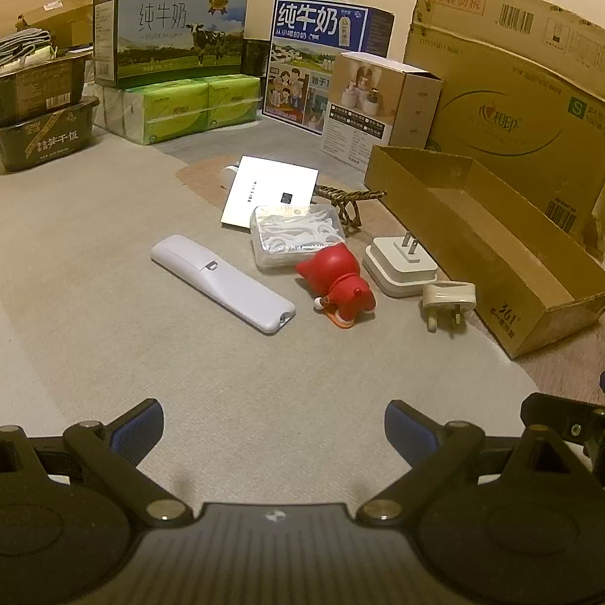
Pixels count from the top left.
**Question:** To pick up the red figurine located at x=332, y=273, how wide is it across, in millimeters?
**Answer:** About 43 mm across.

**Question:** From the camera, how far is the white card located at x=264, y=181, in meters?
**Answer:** 0.385 m, roughly.

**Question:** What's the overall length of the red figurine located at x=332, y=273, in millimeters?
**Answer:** close to 65 mm

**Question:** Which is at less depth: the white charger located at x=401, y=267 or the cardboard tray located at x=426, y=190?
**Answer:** Should be the white charger.

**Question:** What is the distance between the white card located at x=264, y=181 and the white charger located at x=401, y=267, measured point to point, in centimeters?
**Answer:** Estimated: 17.4 cm.

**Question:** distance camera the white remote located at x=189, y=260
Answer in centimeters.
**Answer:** 31.5 cm from the camera.

